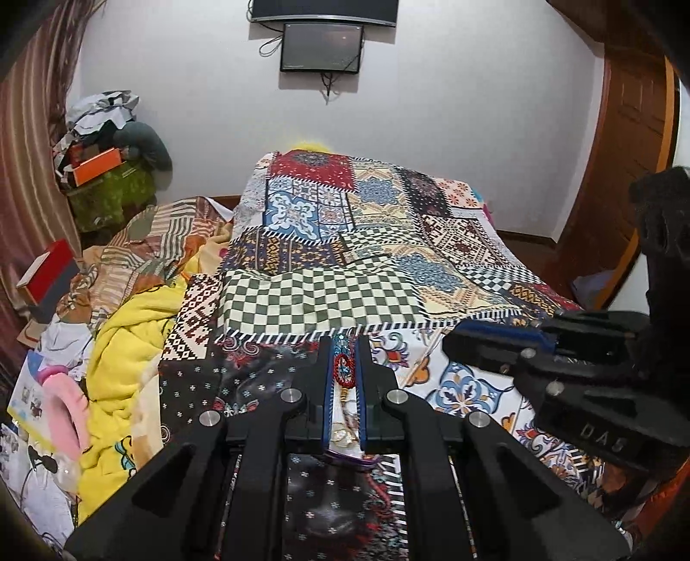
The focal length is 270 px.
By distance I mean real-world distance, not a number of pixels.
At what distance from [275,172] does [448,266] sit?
487mm

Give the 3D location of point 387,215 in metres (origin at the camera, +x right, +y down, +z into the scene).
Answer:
(0.105, -0.156, 0.650)

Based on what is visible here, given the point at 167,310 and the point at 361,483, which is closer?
the point at 361,483

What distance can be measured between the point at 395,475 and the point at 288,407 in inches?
7.11

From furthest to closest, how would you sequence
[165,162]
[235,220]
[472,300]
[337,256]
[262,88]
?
[165,162], [262,88], [235,220], [337,256], [472,300]

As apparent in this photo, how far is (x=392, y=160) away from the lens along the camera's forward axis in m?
1.429

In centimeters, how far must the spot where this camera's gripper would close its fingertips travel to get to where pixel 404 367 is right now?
16.8

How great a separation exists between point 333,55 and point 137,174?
48.29 inches

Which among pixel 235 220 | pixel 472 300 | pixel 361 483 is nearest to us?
pixel 361 483

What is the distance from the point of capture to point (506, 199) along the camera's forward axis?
5.312ft

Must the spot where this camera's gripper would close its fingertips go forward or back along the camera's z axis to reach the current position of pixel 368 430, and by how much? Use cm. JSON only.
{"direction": "back", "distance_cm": 6.2}

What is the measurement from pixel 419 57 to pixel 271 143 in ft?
3.155

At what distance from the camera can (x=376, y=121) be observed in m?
1.265

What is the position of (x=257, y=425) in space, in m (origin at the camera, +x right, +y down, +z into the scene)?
(-0.026, 0.043, 0.065)

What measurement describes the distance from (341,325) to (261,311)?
0.319 feet

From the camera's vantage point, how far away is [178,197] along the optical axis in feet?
4.600

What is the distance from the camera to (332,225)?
0.612 meters

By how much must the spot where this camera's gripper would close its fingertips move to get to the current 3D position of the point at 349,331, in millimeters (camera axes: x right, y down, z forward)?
(4, 25, 162)

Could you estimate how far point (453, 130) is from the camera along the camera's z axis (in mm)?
1307

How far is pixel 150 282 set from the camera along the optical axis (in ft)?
1.818

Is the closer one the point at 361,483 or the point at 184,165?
the point at 361,483

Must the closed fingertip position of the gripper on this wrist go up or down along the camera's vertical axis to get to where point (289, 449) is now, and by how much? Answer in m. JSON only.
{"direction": "down", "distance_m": 0.017}

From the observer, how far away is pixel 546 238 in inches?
73.04

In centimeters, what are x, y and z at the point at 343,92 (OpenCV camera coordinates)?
(-1.1, -97.2, 114.9)

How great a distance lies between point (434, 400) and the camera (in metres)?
0.250

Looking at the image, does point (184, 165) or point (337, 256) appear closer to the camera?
point (337, 256)

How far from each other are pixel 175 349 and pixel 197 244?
623 mm
